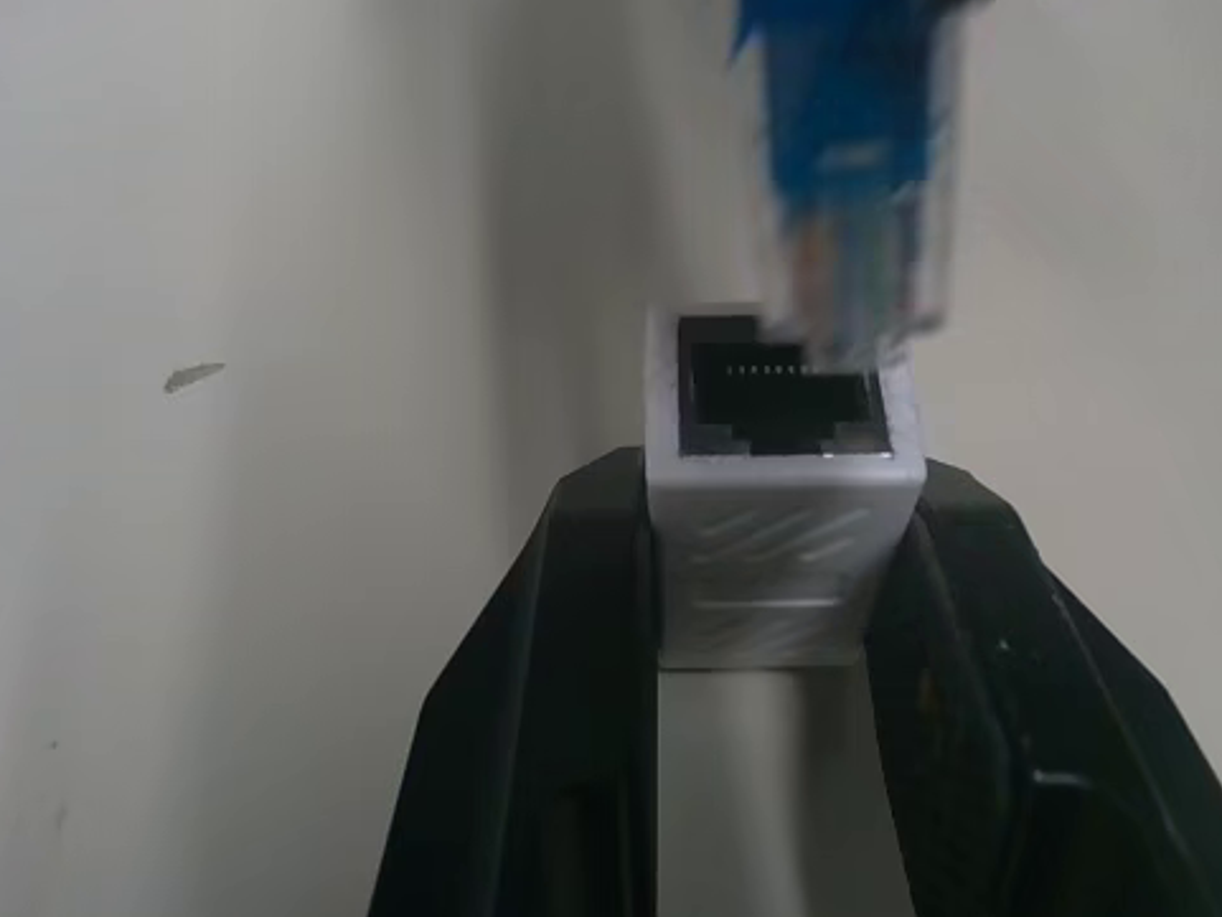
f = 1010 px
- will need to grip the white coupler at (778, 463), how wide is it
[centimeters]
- 2.0 cm
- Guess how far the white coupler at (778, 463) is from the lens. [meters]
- 0.073 m
